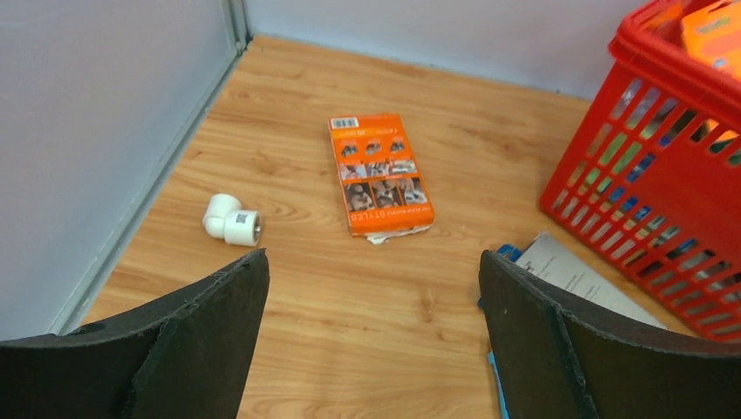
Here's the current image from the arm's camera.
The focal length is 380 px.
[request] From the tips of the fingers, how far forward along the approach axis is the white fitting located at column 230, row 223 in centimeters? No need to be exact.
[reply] 15 centimeters
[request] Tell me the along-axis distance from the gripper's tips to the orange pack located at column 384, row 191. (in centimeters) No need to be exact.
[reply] 22 centimeters
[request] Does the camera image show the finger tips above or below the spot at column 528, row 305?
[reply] above
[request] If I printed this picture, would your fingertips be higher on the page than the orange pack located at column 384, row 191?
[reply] no
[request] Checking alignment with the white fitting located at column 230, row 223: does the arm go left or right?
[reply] left
